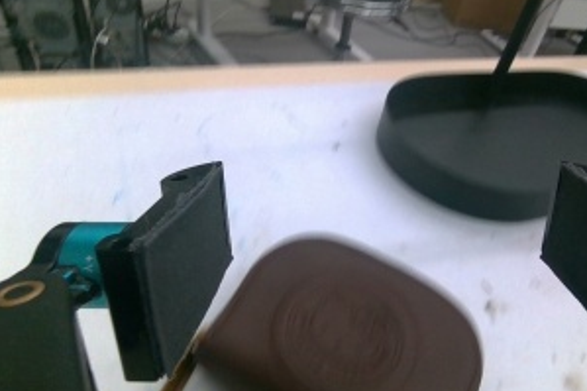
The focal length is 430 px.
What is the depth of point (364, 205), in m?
0.278
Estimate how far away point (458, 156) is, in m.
0.340
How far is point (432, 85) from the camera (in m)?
0.377
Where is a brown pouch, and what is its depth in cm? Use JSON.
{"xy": [336, 335], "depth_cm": 17.4}
